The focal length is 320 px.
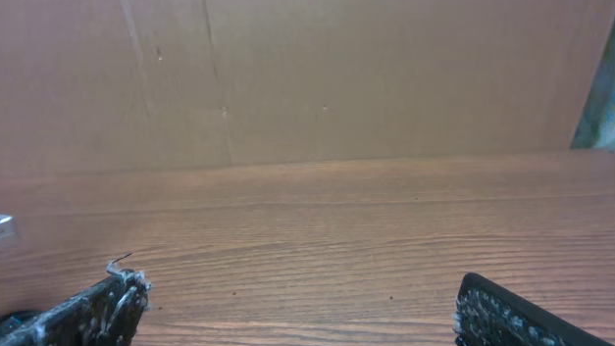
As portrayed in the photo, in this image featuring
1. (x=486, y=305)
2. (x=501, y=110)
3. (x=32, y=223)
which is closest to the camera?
(x=486, y=305)

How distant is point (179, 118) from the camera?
61.0 centimetres

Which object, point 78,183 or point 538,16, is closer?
point 538,16

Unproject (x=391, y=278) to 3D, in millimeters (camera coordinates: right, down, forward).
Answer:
(90, 114, 342)

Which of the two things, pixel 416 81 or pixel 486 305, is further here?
pixel 416 81

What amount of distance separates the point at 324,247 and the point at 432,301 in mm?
136

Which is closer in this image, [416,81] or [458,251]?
[458,251]

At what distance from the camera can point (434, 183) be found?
1.698ft

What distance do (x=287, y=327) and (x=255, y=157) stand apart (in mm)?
394

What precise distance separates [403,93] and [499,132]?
203mm

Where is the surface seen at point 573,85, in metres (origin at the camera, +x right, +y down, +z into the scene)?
(0.467, -0.153, 0.556)

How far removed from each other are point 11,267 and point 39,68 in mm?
378

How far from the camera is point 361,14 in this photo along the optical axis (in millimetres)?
521

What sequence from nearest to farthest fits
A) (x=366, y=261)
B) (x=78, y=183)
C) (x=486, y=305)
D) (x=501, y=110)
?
(x=486, y=305)
(x=366, y=261)
(x=501, y=110)
(x=78, y=183)

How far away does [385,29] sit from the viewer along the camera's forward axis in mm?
530

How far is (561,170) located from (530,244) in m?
0.241

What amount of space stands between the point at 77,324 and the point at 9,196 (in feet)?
2.422

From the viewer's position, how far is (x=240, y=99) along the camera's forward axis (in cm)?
59.1

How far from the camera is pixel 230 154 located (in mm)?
637

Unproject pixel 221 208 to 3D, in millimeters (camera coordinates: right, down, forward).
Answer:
(-135, 55, 498)

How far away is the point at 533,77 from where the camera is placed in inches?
21.77

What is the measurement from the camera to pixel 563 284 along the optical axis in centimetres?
31.8

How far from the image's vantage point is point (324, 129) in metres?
0.608
